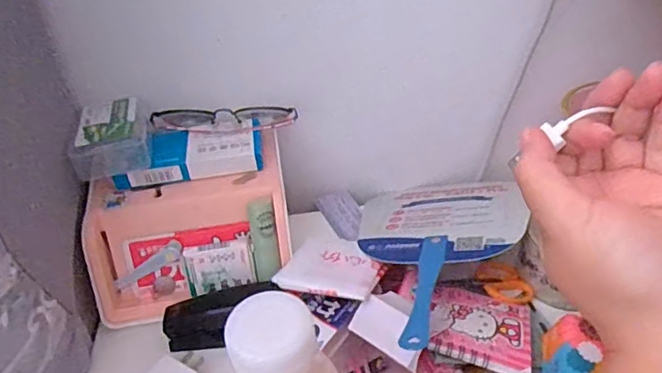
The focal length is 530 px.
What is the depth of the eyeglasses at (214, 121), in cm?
49.9
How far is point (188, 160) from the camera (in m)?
0.470
